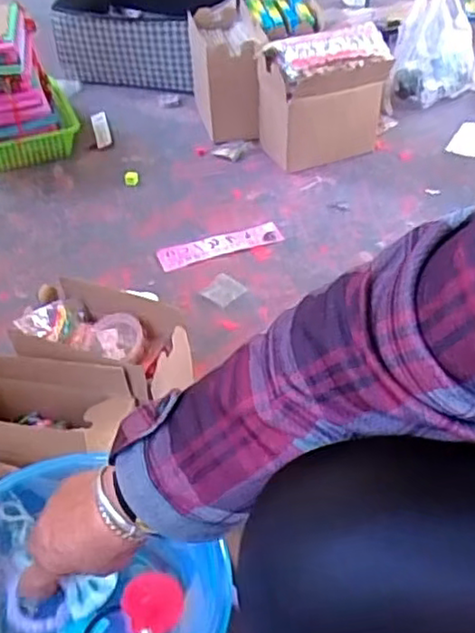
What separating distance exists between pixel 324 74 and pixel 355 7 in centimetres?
116.9

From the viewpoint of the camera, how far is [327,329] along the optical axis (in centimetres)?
34.5

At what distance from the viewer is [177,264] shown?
1.199m

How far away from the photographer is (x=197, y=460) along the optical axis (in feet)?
1.327

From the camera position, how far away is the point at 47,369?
0.766 m

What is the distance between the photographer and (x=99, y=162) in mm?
1485

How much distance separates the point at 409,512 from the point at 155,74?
1674 millimetres

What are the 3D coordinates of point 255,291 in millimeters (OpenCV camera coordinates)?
(31, -43, 1130)

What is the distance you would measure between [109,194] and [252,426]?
1076 millimetres

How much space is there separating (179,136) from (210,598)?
50.46 inches

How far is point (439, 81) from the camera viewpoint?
65.26 inches

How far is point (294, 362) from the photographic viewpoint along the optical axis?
355 millimetres

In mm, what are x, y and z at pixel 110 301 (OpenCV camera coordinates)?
(-168, -20, 872)

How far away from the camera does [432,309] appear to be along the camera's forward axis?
0.283m

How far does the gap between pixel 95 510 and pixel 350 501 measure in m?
0.228

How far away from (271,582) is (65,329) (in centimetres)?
59.2

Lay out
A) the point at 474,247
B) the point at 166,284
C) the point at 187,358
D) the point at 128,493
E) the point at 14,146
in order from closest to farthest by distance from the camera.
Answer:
the point at 474,247, the point at 128,493, the point at 187,358, the point at 166,284, the point at 14,146

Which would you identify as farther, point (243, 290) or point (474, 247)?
point (243, 290)

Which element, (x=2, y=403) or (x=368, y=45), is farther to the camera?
(x=368, y=45)

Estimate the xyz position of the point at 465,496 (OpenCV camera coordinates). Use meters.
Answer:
(0.109, 0.086, 0.316)

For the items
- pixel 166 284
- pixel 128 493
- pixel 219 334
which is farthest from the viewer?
pixel 166 284

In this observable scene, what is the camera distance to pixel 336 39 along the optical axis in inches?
51.31

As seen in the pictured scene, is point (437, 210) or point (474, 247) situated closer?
point (474, 247)
